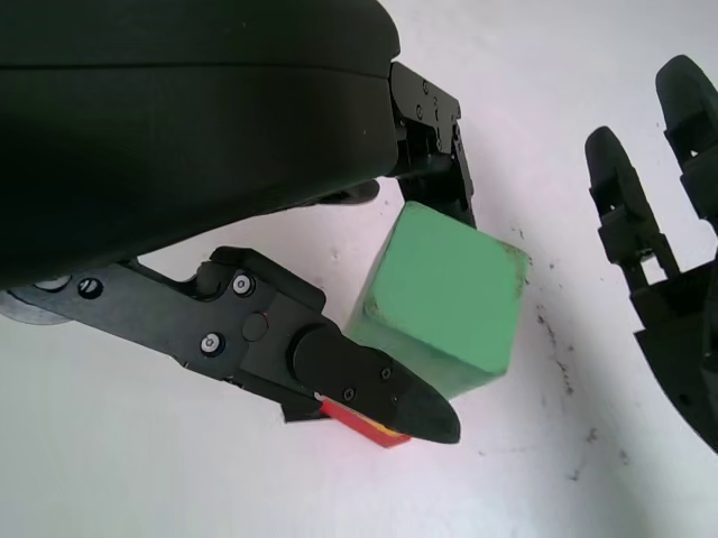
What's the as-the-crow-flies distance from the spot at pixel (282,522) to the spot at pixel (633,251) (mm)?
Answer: 218 mm
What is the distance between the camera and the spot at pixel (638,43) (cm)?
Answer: 45.5 cm
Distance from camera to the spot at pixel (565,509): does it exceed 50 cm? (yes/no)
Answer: no
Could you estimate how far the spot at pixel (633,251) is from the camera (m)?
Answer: 0.215 m
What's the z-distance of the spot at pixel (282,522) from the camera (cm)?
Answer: 21.4 cm
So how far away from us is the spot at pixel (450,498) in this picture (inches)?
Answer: 9.3 in
